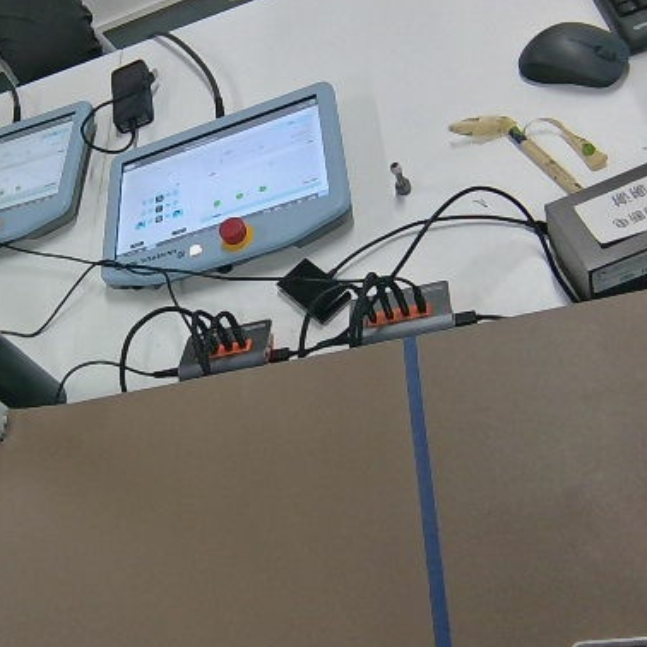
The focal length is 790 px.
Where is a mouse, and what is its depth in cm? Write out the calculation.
Location: (569, 53)
Edges: (572, 83), (577, 22)
Size in pixels = √((577 − 572)² + (83 − 22)²) = 61 px
Physical size ≈ 6.6 cm
Depth = focal length × physical size / size in pixels = 790 × 6.6 / 61 = 85.5 cm
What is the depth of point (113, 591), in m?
0.600
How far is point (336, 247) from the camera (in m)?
0.829
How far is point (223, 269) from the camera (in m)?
0.866
